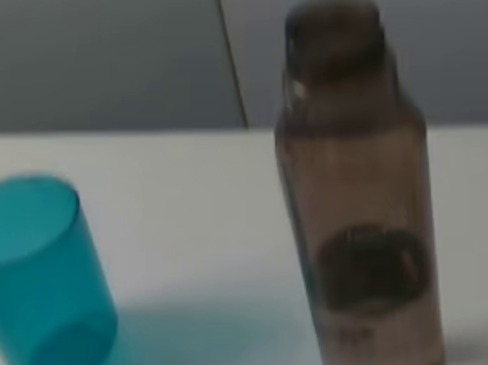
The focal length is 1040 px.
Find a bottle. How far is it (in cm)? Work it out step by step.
Position in the image: (359, 224)
Opposite edges: (291, 220), (431, 208)
Apparent size = sqrt((431 - 291)^2 + (220 - 208)^2) = 141 px
Physical size ≈ 6.1 cm
Distance = focal length * physical size / apparent size = 1040 * 6.1 / 141 = 45.0 cm
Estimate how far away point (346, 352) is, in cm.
49.9
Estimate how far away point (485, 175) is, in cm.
68.2
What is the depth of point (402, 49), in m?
0.825
